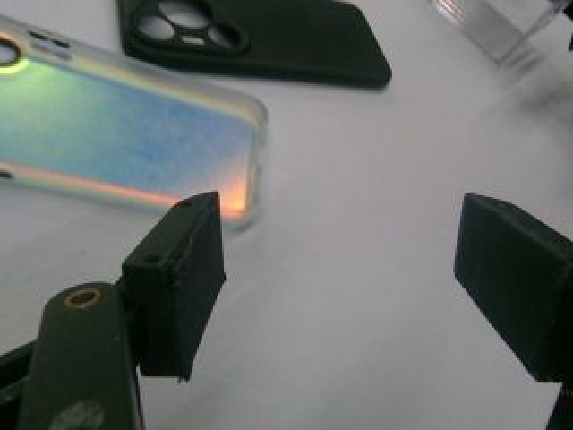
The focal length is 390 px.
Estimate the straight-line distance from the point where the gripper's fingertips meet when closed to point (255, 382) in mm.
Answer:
72

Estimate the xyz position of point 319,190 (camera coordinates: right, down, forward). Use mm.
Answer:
(17, -12, 198)

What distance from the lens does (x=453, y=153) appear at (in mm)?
252

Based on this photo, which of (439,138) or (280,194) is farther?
(439,138)

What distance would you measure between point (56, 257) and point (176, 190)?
52mm

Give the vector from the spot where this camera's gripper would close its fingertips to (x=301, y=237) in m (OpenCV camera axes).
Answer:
(-0.007, 0.008, 0.070)

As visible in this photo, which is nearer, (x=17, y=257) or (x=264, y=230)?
(x=17, y=257)

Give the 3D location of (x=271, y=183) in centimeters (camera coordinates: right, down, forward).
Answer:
(-0.7, -1.5, 19.0)

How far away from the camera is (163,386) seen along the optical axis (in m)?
0.13

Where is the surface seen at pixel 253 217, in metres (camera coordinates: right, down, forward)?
(-0.015, 0.001, 0.177)

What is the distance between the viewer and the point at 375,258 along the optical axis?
18.9cm

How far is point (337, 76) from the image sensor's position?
0.778ft

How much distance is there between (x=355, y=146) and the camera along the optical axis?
22.3 cm

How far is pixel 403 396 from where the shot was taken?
0.16 meters

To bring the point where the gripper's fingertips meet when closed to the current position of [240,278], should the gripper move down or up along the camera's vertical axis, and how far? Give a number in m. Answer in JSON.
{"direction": "down", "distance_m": 0.024}

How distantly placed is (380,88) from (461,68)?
9.9 cm

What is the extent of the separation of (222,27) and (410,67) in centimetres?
14.4

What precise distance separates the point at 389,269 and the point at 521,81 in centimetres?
25.9

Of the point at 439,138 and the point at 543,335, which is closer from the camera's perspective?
the point at 543,335

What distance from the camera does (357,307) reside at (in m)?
0.17

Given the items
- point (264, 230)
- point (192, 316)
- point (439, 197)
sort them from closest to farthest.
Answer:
point (192, 316)
point (264, 230)
point (439, 197)

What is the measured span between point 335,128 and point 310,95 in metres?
0.03

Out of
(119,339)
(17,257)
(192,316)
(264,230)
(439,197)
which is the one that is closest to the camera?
(119,339)

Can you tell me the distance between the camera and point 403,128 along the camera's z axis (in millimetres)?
247

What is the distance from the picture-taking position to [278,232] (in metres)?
0.18

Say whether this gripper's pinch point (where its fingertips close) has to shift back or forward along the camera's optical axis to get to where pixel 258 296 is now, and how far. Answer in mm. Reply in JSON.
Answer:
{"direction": "forward", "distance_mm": 49}

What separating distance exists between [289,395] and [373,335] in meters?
0.05
